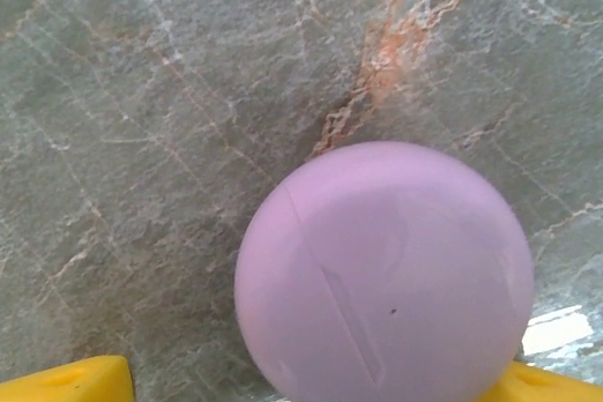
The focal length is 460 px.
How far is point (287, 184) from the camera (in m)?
0.074
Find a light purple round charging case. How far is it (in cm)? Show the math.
Location: (385, 267)
Edge pixels: (236, 285), (533, 285)
Span in pixels = 533 − 236 = 297 px
True span ≈ 4.6 cm
Distance = focal length × true span ÷ span in pixels = 460 × 4.6 ÷ 297 = 7.1 cm
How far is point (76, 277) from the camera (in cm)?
9.1
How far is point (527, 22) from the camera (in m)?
0.080
